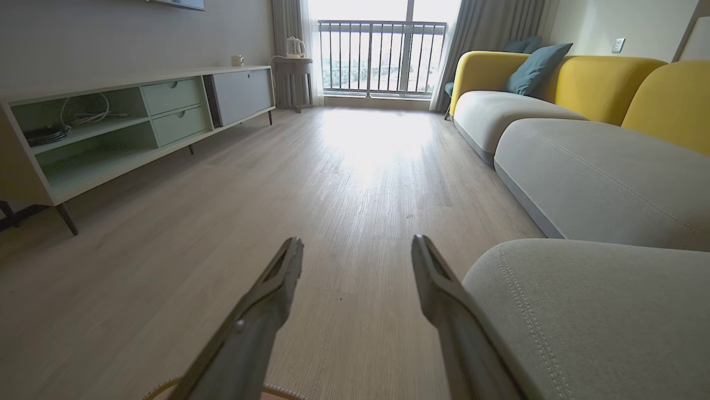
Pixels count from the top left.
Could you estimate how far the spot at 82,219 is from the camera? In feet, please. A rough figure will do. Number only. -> 4
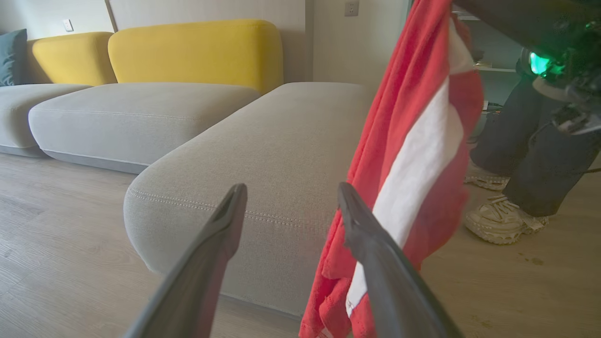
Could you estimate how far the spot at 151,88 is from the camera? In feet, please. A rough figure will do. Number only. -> 4
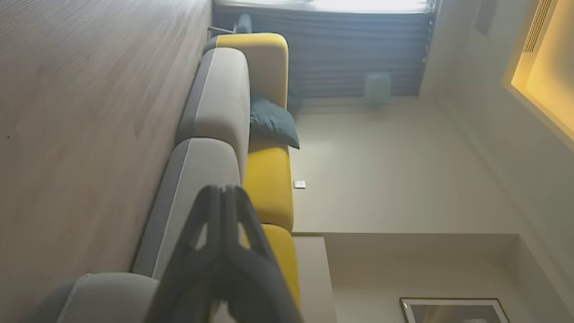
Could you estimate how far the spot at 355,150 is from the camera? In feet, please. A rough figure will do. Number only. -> 11
